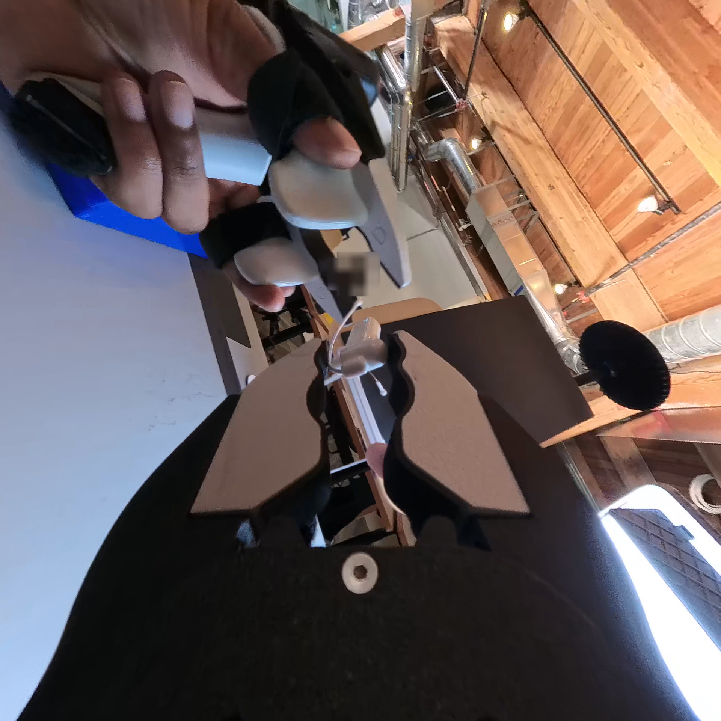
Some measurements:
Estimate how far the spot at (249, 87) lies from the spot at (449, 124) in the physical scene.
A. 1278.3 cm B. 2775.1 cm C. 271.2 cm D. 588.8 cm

D

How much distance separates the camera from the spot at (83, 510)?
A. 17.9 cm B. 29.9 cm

A

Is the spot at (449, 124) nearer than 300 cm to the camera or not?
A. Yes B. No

B

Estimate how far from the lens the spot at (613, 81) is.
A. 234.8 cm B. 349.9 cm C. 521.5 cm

A

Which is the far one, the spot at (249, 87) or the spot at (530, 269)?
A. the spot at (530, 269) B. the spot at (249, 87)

A

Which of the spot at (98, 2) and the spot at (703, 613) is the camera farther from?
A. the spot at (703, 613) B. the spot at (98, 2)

A

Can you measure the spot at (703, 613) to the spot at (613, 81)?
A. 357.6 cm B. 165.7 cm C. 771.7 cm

A

